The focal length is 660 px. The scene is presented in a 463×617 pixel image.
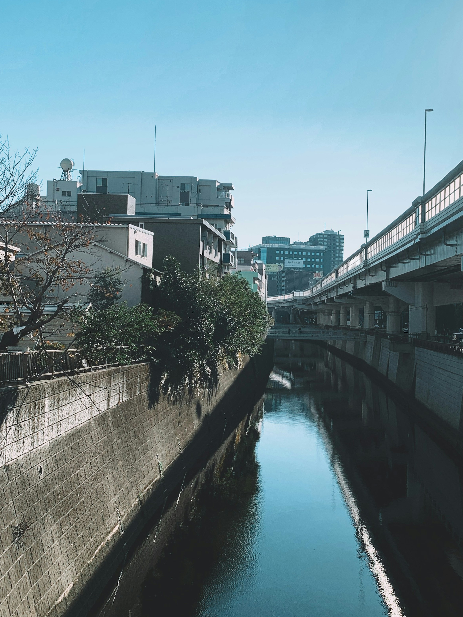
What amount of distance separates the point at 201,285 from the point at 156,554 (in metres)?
17.2

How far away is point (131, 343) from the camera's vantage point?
2490 centimetres

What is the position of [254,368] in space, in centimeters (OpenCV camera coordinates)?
(255, 638, 7003)

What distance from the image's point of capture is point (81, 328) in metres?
25.9

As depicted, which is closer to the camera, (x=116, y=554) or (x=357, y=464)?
(x=116, y=554)

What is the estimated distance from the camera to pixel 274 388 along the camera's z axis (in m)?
68.7

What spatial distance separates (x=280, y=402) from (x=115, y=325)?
36578mm

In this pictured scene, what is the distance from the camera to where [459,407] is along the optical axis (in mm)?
36347

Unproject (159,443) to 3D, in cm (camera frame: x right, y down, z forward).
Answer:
(-309, 586, 2885)

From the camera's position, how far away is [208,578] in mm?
19870

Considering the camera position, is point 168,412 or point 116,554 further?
point 168,412

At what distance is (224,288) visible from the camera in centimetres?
4084

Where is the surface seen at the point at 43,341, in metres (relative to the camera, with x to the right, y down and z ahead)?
(-6.08, 1.05, 21.84)

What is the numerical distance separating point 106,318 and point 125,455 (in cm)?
493

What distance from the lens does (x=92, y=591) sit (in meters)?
17.5

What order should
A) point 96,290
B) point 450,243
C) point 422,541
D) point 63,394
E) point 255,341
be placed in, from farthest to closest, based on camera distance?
point 255,341 > point 450,243 > point 96,290 > point 422,541 > point 63,394

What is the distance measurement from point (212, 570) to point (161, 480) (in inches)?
294

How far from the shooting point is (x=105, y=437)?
22.2 meters

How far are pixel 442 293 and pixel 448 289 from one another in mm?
687

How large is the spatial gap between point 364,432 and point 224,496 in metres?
18.2

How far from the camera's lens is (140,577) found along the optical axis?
19.5 meters

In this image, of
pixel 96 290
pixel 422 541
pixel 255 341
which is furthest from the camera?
pixel 255 341

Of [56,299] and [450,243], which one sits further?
[450,243]
